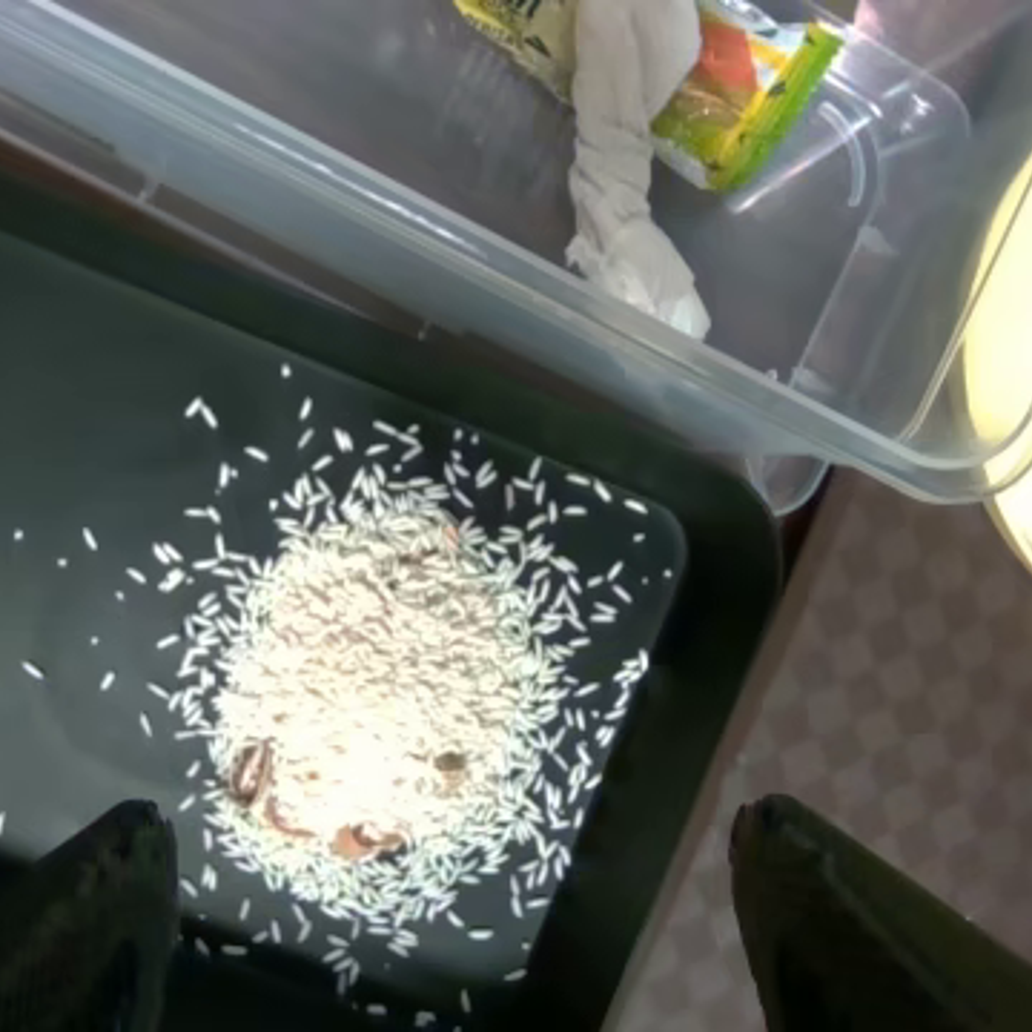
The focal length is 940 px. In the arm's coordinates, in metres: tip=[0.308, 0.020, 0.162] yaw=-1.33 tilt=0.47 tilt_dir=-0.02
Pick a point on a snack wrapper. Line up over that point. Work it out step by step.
Snack wrapper: at (732, 113)
Going straight down, the gripper lands at: (368, 637)
Error right in the image ≈ 0.098 m
Error up in the image ≈ 0.147 m
Image right, in the arm's axes = (cos(yaw), sin(yaw)) = (cos(-1.33), sin(-1.33)) = (0.238, -0.971)
Image up, in the arm's axes = (-sin(yaw), cos(yaw)) = (0.971, 0.238)
Move = error right × image right + error up × image up = 0.098 × (0.238, -0.971) + 0.147 × (0.971, 0.238) = (0.166, -0.060) m
Target = tip + move = (0.308, 0.020) + (0.166, -0.060) = (0.474, -0.040) m
Distance to move = √(0.166² + (-0.060)²) = 0.177 m
Already lined up (within 0.02 m)? 0.177 ≥ 0.02, so no
